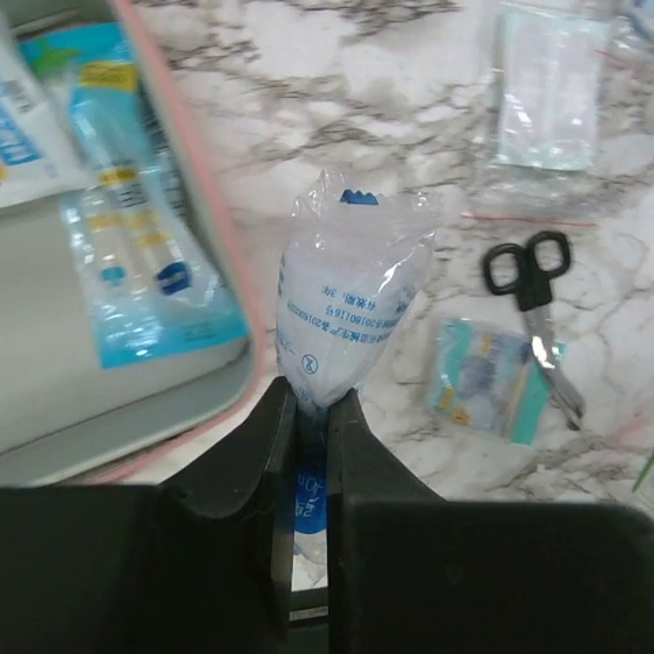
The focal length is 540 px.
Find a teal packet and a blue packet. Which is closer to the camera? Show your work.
Teal packet: at (487, 387), depth ≈ 35.1 cm
Blue packet: at (160, 300), depth ≈ 29.1 cm
Depths: 29.1 < 35.1
Closer: blue packet
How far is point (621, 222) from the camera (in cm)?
35.6
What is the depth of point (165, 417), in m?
0.302
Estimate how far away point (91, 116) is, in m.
0.251
